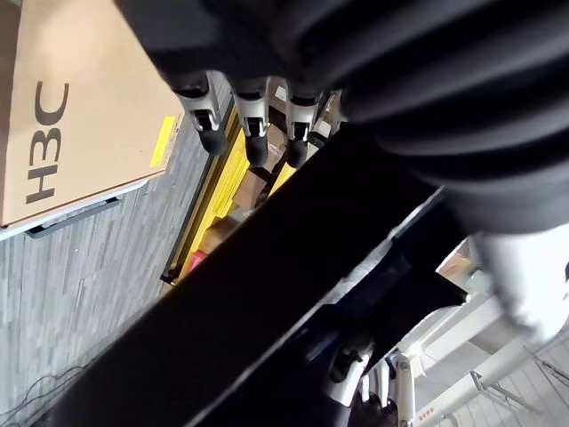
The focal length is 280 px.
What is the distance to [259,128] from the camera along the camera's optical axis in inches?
6.89

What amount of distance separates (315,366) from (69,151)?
1.286ft

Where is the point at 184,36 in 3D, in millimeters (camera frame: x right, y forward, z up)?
(-24, 63, 45)

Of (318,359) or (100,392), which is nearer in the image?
(100,392)

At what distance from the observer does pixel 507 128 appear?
57 millimetres

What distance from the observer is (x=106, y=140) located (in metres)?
0.391

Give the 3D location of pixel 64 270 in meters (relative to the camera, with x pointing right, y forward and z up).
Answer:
(-0.983, 1.203, -0.176)

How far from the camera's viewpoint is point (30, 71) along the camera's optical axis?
255 mm

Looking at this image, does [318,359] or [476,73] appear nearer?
[476,73]

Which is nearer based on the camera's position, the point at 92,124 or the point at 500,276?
the point at 500,276

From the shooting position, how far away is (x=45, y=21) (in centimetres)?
23.9

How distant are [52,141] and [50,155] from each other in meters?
0.017

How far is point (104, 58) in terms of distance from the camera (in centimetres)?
31.4

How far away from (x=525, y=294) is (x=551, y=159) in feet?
0.292

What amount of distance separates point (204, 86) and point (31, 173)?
0.343 meters

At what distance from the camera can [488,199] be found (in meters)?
0.078

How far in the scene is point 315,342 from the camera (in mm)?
157
